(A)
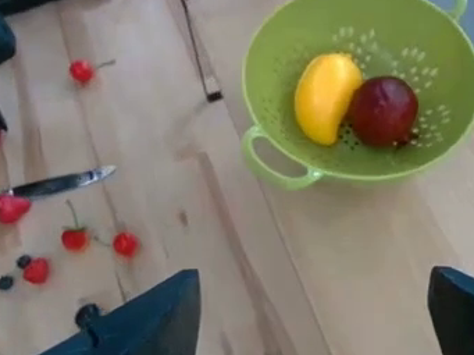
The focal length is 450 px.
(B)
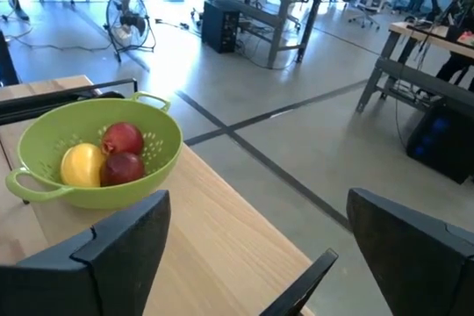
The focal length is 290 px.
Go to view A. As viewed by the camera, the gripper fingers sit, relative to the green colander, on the left.
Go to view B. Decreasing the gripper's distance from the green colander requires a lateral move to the left.
